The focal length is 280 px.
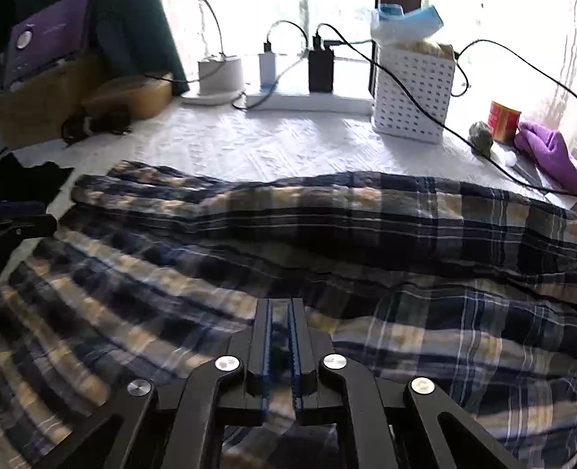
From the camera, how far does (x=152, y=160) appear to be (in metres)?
0.304

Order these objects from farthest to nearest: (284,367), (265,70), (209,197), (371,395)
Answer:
1. (265,70)
2. (209,197)
3. (284,367)
4. (371,395)

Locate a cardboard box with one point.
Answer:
(39, 102)

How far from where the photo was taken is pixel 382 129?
328 millimetres

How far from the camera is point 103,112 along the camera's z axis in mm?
362

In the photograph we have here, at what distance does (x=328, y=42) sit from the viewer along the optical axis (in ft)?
1.052

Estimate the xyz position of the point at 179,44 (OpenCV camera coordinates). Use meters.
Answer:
(-0.189, -0.340, 0.390)

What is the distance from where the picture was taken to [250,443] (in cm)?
10.2

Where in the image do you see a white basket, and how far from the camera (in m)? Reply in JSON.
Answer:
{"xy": [416, 91], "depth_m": 0.275}

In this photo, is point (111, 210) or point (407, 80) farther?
point (407, 80)

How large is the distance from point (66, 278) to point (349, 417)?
222 mm

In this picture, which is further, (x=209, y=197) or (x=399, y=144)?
(x=399, y=144)

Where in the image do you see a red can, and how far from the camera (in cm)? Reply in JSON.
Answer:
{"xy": [504, 121], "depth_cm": 30.6}

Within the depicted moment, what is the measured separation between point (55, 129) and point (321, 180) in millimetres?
522

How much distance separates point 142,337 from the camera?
14.1cm

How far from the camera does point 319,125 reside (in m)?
0.348

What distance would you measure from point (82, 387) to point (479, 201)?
0.257m

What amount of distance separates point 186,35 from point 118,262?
0.453 m

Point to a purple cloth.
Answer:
[554, 153]

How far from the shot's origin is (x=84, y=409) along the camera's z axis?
0.102 metres

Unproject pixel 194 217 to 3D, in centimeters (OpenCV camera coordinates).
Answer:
(-6.5, -1.2, 18.6)
